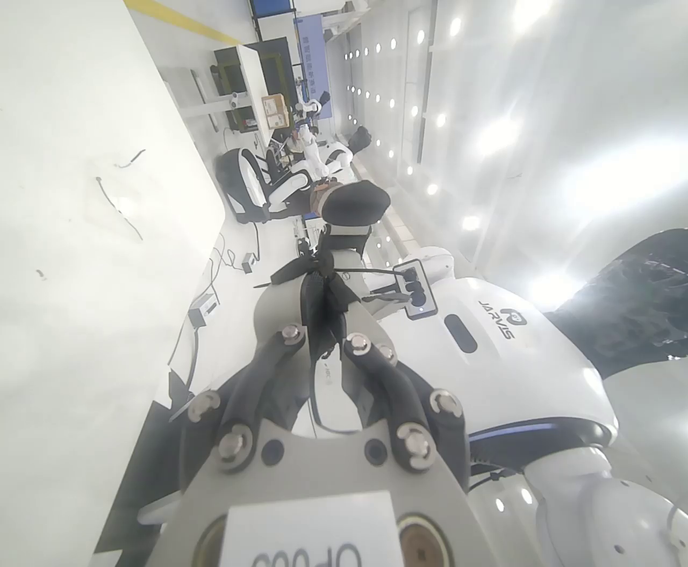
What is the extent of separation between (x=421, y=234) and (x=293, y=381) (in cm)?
540.8

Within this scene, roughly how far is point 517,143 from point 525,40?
108.1cm

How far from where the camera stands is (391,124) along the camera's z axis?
5.585m

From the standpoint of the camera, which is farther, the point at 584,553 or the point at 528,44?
the point at 528,44

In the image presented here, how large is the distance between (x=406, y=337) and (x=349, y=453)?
0.372m

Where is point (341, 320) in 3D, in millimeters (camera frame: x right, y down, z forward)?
(5, 17, 105)

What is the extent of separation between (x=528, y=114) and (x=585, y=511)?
4.153 metres

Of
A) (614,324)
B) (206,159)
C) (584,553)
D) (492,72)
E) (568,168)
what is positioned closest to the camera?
(584,553)

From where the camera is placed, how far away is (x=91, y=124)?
1.125ft

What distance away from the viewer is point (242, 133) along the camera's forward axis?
311.7 cm

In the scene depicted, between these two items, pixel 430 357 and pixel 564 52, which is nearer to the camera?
pixel 430 357

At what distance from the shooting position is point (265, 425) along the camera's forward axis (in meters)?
0.066

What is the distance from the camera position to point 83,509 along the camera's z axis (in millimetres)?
247

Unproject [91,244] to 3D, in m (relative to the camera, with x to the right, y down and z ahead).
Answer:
(-0.309, -0.048, 0.309)

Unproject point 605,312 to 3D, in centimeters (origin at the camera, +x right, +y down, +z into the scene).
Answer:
(44.4, 4.9, 38.8)

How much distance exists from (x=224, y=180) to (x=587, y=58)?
3.751 meters

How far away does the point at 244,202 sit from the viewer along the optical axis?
7.808 ft

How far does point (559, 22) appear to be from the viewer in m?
2.501

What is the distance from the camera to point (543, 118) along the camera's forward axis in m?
2.817

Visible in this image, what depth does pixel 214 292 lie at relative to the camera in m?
1.888

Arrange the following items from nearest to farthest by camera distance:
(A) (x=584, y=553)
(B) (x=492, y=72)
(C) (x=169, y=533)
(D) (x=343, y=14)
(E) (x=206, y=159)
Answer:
(C) (x=169, y=533) < (A) (x=584, y=553) < (E) (x=206, y=159) < (B) (x=492, y=72) < (D) (x=343, y=14)

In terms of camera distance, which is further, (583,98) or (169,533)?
(583,98)

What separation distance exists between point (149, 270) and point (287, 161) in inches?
129.89
